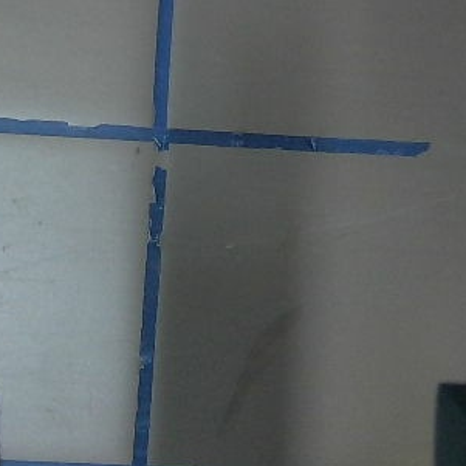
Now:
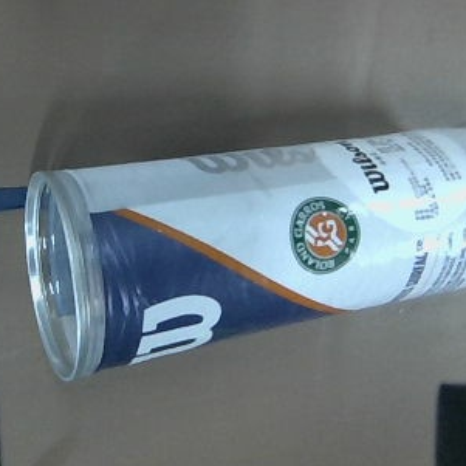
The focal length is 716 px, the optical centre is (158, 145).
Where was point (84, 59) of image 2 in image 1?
[315, 59]
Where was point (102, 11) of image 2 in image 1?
[327, 31]
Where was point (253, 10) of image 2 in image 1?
[428, 31]
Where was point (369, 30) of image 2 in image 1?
out of view
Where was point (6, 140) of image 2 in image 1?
[267, 105]
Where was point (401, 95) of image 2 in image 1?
out of view
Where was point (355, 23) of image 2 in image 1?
out of view
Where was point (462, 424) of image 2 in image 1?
on the gripper
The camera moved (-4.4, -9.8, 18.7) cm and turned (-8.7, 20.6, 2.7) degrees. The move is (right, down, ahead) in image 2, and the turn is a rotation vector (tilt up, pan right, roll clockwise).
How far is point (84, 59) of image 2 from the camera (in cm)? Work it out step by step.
In image 1: (315, 59)
Lens distortion: small
Without the rotation = (315, 59) rotated by (8.7, -20.6, -2.7) degrees = (48, -55)
Parallax in y = -55 - 59 = -114 px
Pixels from centre = -55 - 145 = -200 px
Depth = (focal length * move down - pixels from centre * move ahead) / parallax = (716 * (-9.8) - (-200) * 18.7) / (-114) = (-7016.8 - (-3740)) / (-114) = -3276.8 / (-114) = 28.7 cm
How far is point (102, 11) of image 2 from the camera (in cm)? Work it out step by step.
In image 1: (327, 31)
Lens distortion: small
Without the rotation = (327, 31) rotated by (8.7, -20.6, -2.7) degrees = (59, -84)
Parallax in y = -84 - 11 = -95 px
Pixels from centre = -84 - 145 = -229 px
Depth = (focal length * move down - pixels from centre * move ahead) / parallax = (716 * (-9.8) - (-229) * 18.7) / (-95) = (-7016.8 - (-4282.3)) / (-95) = -2734.5 / (-95) = 28.8 cm
